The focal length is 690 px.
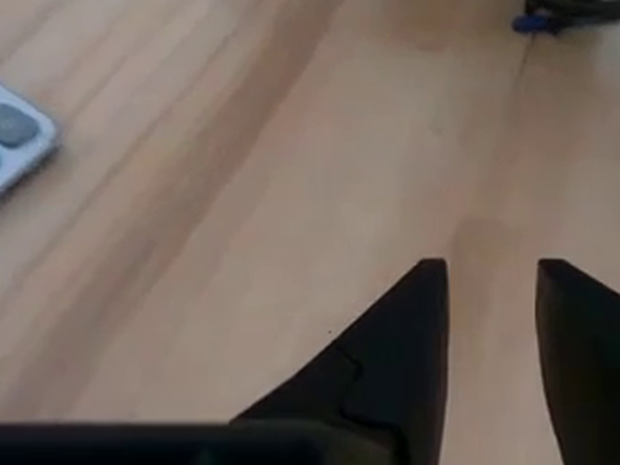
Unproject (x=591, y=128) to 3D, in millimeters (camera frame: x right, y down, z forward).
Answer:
(154, -57, 355)

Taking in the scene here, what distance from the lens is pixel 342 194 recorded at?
0.333 meters

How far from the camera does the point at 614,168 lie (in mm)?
337

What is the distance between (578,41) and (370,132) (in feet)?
0.506

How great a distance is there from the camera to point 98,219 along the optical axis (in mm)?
328

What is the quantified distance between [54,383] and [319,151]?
0.500 feet

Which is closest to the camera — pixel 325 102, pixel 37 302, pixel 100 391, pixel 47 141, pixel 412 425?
pixel 412 425

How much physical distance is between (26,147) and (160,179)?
0.060 meters

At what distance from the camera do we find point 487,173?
1.110ft

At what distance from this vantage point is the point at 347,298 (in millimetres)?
300

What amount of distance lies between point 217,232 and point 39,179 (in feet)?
0.290

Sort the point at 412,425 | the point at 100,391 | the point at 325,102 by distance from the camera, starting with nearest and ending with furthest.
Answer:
the point at 412,425, the point at 100,391, the point at 325,102

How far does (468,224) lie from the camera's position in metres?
0.320

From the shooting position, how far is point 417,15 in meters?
0.410

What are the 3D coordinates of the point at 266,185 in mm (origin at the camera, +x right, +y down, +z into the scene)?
(-19, -23, 336)

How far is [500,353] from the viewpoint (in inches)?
11.11

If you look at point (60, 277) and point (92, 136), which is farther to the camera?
point (92, 136)

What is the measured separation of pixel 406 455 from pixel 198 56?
1.157 feet

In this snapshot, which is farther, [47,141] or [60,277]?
[47,141]

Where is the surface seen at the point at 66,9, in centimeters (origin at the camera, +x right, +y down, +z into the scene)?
(-13.6, -12.8, 41.4)

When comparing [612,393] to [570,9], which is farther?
[570,9]

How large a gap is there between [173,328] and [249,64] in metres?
0.160

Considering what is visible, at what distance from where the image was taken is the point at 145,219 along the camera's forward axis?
32.8cm
